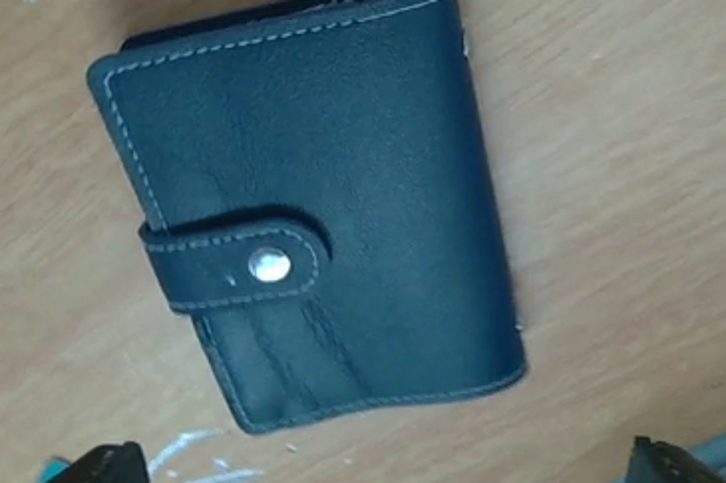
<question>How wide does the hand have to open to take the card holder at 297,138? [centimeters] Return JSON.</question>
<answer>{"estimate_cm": 7.9}</answer>
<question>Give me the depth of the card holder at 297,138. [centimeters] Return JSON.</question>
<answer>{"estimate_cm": 16.2}</answer>
